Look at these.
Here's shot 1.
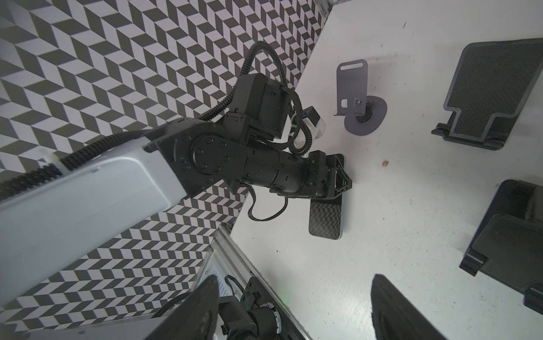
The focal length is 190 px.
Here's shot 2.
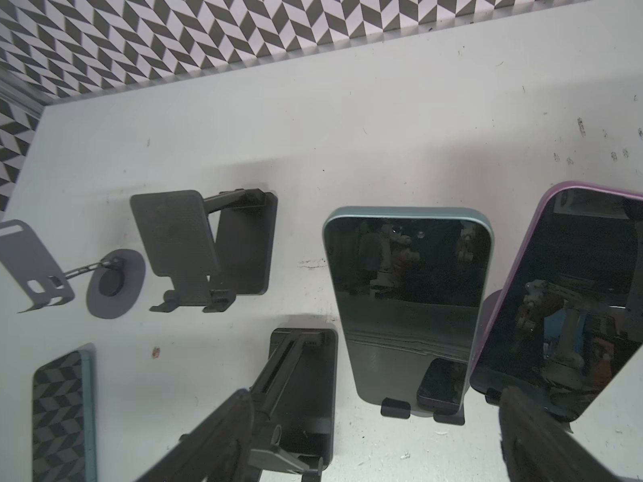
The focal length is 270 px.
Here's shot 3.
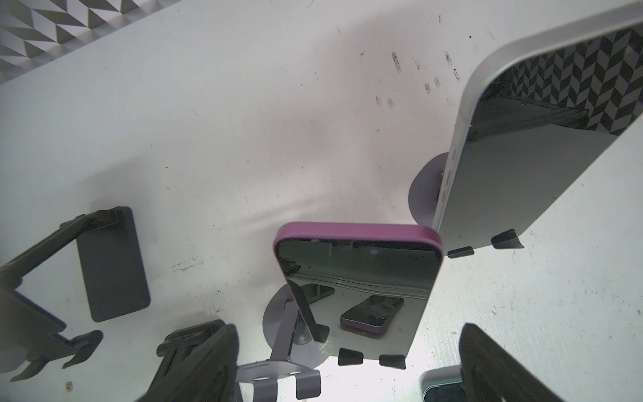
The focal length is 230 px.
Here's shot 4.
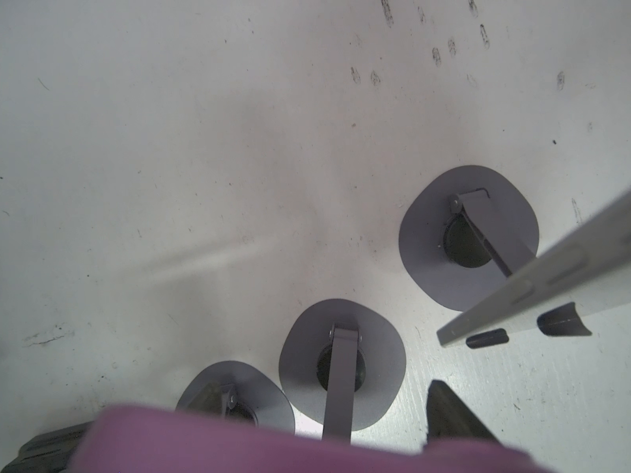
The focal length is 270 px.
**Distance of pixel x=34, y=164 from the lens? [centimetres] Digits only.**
19.2

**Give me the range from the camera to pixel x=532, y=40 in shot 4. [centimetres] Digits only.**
16.7

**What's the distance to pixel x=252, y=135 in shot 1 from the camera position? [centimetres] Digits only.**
22.9

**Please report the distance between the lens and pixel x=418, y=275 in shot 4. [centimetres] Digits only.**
17.2

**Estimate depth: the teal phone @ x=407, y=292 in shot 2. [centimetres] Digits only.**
11.8

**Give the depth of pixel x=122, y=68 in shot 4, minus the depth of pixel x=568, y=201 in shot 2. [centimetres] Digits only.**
8.3

